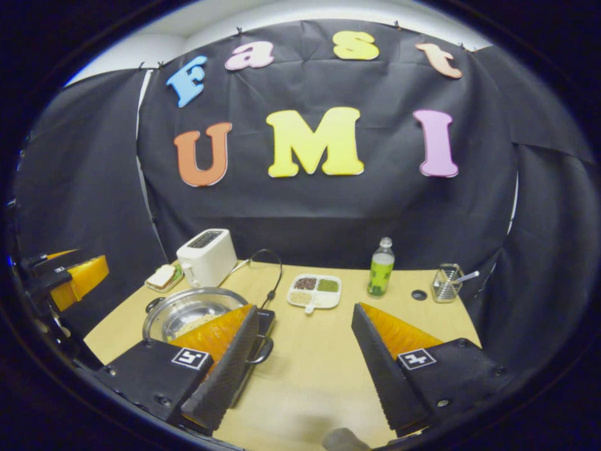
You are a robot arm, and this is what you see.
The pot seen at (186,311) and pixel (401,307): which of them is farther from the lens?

pixel (401,307)

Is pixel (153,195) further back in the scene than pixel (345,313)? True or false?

True.

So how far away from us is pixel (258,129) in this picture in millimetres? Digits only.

706

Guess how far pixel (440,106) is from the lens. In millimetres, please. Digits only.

520

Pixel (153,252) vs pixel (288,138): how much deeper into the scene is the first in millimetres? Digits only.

107

